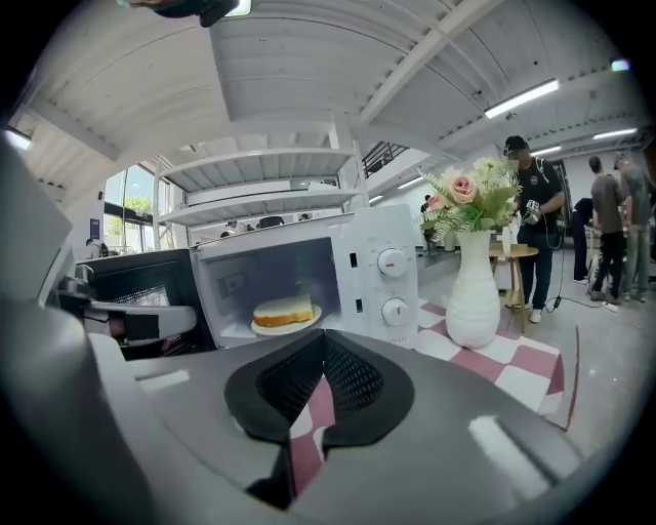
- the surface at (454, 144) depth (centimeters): 215.0
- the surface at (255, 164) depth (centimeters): 130.6
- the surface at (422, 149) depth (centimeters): 234.1
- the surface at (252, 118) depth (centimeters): 150.2
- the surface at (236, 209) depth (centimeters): 130.6
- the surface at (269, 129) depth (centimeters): 162.8
